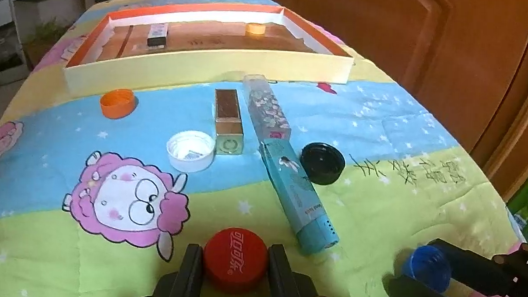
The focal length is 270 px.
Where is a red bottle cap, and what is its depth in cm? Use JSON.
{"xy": [236, 256], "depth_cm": 11.5}
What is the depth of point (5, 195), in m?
0.14
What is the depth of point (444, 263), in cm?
11.4
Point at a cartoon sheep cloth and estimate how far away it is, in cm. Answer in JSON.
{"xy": [121, 199], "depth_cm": 15.3}
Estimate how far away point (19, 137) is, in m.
0.18
